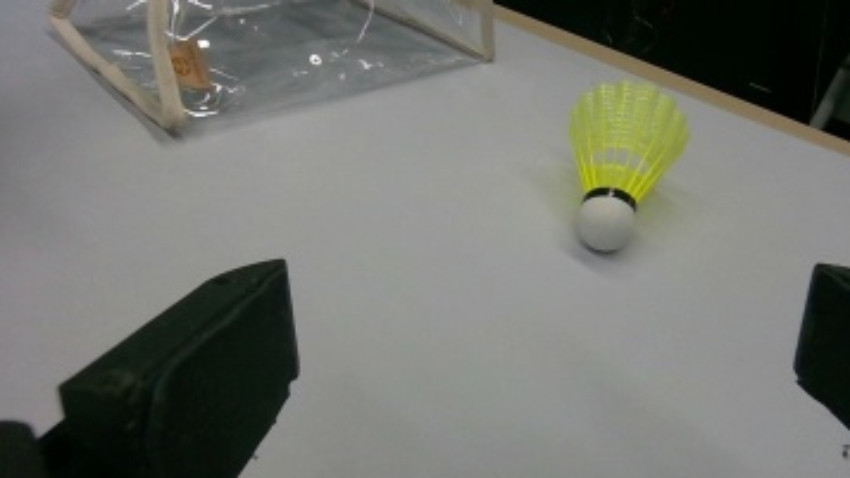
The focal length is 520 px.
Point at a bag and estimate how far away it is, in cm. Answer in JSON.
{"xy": [272, 34], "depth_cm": 41.0}
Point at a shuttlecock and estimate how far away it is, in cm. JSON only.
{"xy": [622, 151], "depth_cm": 25.2}
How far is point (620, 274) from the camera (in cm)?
24.0
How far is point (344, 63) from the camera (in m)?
0.389
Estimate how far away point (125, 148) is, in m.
0.274
